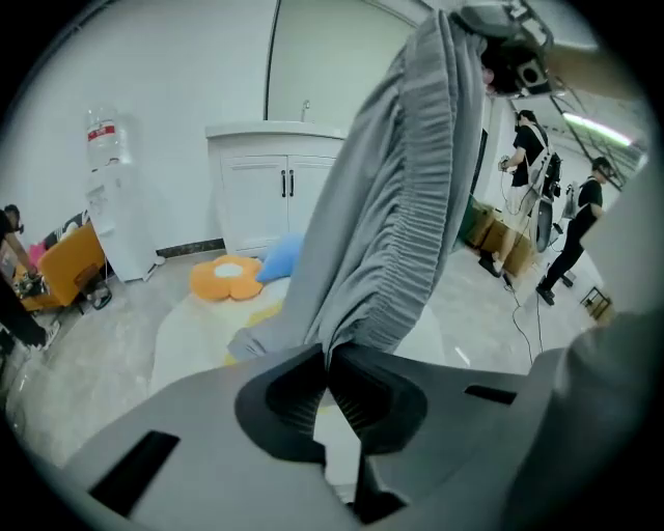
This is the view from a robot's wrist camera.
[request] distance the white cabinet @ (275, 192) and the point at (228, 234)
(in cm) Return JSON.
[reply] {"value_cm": 31.5}
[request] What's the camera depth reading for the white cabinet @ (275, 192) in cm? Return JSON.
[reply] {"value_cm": 67.1}
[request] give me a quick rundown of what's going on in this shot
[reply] A gripper is holding up a piece of grey fabric with a gathered, ruffled section in a white-walled room. Behind it are a white cabinet with a counter, a water dispenser, and orange and blue cushions on the floor. Two people in dark tops and caps stand on the right, at least one wearing a backpack-style rig, and another person is partly visible at the left edge.
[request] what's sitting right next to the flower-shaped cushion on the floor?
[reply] a blue cushion
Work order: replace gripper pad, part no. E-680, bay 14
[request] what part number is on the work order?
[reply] E-680
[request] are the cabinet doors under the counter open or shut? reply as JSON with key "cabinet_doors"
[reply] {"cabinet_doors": "shut"}
